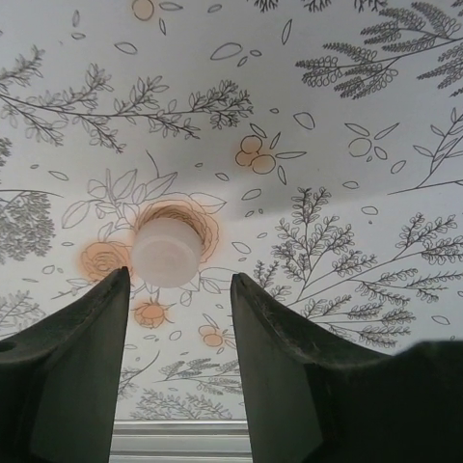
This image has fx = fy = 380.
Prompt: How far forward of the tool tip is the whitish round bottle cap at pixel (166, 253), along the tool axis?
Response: 0.018 meters.

